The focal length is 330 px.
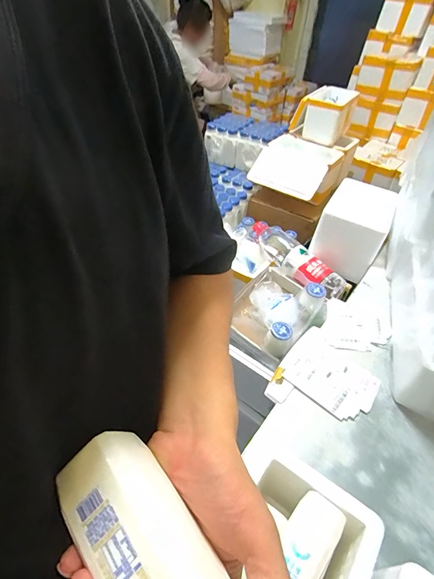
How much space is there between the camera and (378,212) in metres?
0.89

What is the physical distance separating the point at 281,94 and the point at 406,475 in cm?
218.8

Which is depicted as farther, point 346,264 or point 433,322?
point 346,264

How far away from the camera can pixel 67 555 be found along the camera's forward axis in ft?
0.57

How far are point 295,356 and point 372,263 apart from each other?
15.62 inches

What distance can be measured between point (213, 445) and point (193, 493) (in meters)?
0.03

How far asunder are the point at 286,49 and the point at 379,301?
2.37 m

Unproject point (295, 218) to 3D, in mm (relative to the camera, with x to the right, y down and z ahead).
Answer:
(283, -255, 1178)

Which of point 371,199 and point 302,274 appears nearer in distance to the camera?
point 302,274

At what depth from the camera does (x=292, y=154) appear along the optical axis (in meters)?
1.18

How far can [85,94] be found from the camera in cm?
16.0

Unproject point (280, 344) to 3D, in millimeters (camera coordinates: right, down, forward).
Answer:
(143, 123, 736)

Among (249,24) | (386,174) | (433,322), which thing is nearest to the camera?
(433,322)

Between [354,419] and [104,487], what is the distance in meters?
0.52

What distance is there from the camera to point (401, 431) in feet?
1.88

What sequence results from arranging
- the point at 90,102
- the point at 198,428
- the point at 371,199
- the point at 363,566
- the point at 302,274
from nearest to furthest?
the point at 90,102, the point at 198,428, the point at 363,566, the point at 302,274, the point at 371,199

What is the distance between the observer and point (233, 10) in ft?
7.35

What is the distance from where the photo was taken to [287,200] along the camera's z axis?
1.20 metres

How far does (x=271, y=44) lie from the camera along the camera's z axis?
220.7 centimetres

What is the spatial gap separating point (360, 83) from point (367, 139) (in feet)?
0.86

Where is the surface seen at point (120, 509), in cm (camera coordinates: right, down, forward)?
(-5.2, 11.8, 17.6)

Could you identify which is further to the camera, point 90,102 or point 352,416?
point 352,416

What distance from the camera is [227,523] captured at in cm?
18.0
